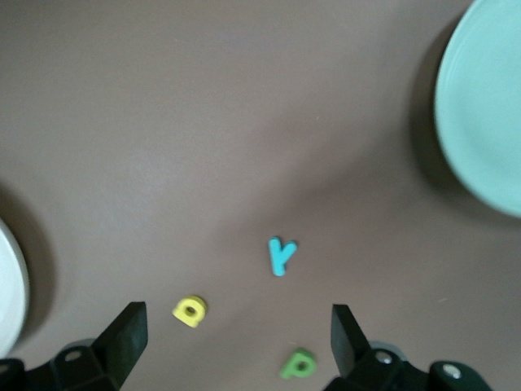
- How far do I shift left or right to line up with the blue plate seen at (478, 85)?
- Right 0.185 meters.
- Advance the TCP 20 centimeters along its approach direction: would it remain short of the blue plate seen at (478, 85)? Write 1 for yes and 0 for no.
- 0
